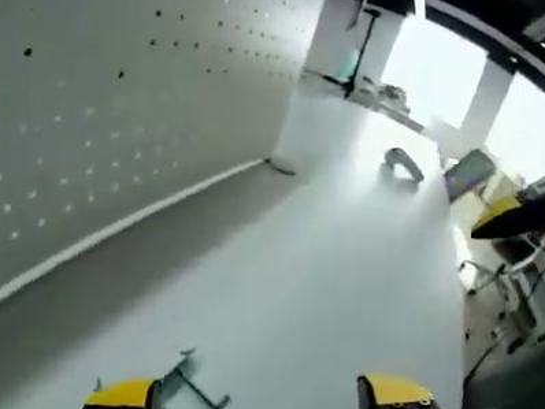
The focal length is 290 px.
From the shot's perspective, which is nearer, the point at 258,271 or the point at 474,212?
the point at 258,271

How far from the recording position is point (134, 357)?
0.161m

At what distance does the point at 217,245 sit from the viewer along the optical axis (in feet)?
0.931

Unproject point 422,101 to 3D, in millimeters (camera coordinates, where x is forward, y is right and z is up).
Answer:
(4560, 2703, 1932)

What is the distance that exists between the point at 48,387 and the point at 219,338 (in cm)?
13.3

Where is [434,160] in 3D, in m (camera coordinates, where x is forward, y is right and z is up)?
(1.111, 0.697, 0.208)

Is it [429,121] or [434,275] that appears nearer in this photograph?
[434,275]

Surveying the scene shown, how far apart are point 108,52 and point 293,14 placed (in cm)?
26.5

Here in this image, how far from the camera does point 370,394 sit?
8.6 centimetres

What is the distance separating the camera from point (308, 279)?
0.922ft

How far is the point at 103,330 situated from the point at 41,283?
0.242ft

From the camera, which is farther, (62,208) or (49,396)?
(62,208)

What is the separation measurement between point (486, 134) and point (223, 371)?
19.606ft

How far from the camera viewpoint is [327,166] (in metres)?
0.569

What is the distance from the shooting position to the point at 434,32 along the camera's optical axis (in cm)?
402.2

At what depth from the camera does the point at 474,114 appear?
13.977 feet

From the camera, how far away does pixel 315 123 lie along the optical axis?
85.5 cm
